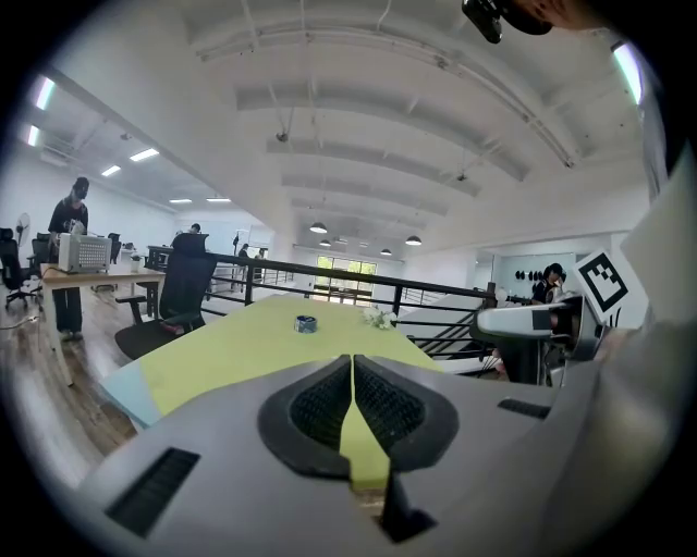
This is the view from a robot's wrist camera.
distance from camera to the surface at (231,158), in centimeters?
It's roughly 217.8 centimeters from the lens.
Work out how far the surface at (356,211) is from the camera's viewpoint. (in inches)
I'd say 221.4 inches.
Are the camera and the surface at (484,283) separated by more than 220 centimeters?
Yes.
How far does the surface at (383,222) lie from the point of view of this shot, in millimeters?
The surface at (383,222) sits about 5991 millimeters away.
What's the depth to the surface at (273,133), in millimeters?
It's roughly 2612 millimeters from the lens.
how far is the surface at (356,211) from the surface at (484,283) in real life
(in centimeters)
About 501.5 centimeters.
